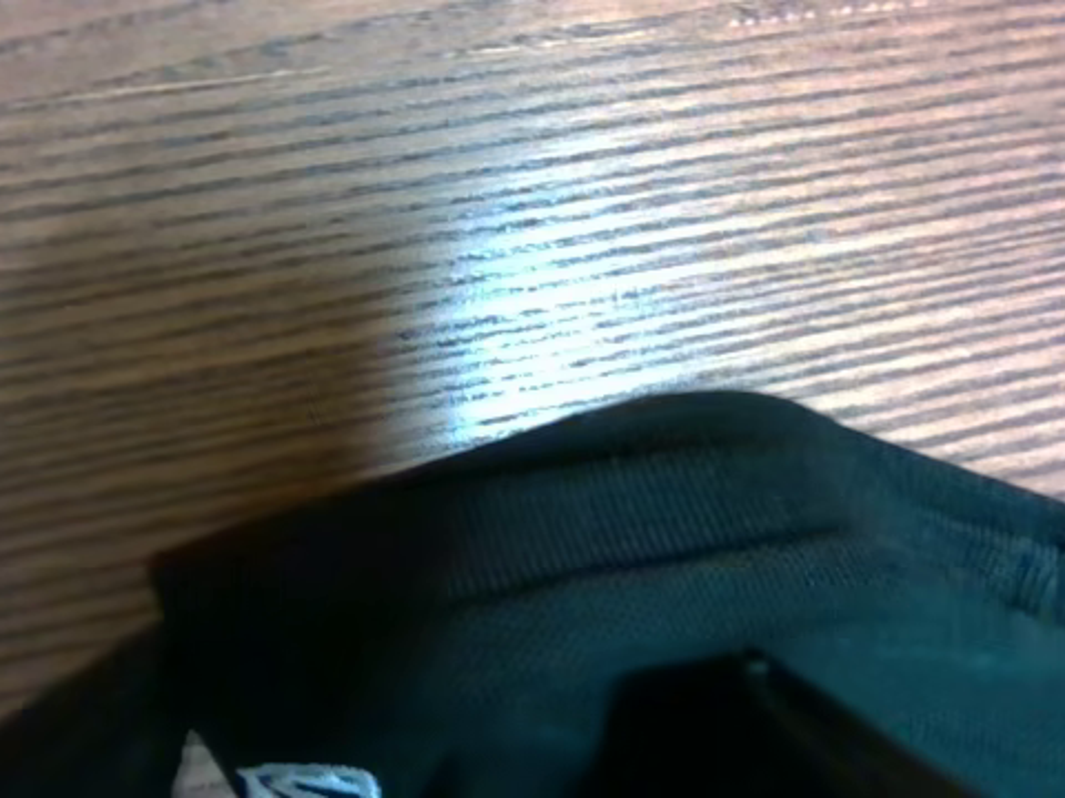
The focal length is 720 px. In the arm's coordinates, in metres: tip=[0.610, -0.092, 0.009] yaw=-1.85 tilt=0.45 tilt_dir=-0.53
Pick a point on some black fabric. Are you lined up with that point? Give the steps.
Black fabric: pixel (427, 628)
Spot straight below the gripper: (443, 655)
Error right in the image ≈ -0.002 m
Error up in the image ≈ 0.004 m
Image right, in the arm's axes = (cos(yaw), sin(yaw)) = (cos(-1.85), sin(-1.85)) = (-0.276, -0.961)
Image up, in the arm's axes = (-sin(yaw), cos(yaw)) = (0.961, -0.276)
Move = error right × image right + error up × image up = -0.002 × (-0.276, -0.961) + 0.004 × (0.961, -0.276) = (0.004, 0.001) m
Goal = tip + move = (0.610, -0.092) + (0.004, 0.001) = (0.614, -0.091) m
Length of the move = √(0.004² + 0.001²) = 0.004 m
Lined up (within 0.02 m)? 0.004 < 0.02, so yes
